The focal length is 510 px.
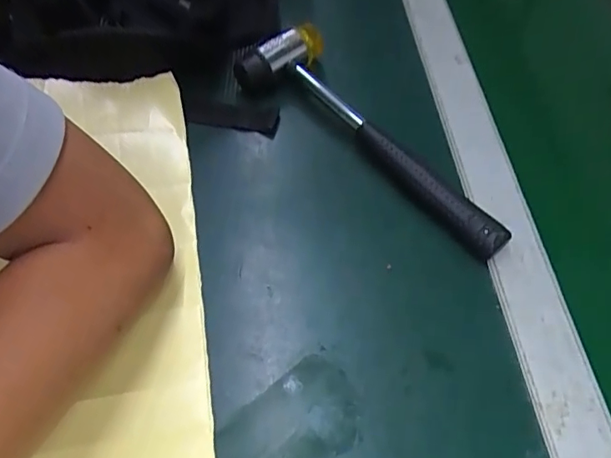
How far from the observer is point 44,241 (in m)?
0.263

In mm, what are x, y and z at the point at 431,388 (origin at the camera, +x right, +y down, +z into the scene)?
(74, 94, 304)

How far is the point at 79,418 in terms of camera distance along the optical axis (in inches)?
11.48

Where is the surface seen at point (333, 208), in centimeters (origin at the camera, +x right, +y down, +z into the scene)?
(2.1, -1.5, 38.3)

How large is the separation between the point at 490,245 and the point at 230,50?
0.256 m

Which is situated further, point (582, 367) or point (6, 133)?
point (582, 367)

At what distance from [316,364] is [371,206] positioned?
12.1cm

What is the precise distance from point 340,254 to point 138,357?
14.7cm

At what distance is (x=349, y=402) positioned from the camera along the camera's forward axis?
0.302 metres

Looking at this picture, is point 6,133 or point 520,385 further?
point 520,385

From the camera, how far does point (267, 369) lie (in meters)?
0.312

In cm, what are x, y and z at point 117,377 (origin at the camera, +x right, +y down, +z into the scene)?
(-11.3, 8.9, 30.8)

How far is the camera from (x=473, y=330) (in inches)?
12.69

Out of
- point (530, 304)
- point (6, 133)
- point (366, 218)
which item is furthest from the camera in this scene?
point (366, 218)

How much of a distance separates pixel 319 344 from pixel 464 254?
4.55 inches

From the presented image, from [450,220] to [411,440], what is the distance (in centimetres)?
14.5

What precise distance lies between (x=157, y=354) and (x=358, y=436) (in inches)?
5.11

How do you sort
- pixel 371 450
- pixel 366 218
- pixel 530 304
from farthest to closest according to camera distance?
pixel 366 218, pixel 530 304, pixel 371 450

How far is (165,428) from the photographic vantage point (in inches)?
11.40

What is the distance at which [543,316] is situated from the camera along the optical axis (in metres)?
0.325

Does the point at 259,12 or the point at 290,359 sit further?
the point at 259,12

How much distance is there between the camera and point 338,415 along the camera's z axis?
0.299m

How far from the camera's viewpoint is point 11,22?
0.459 meters
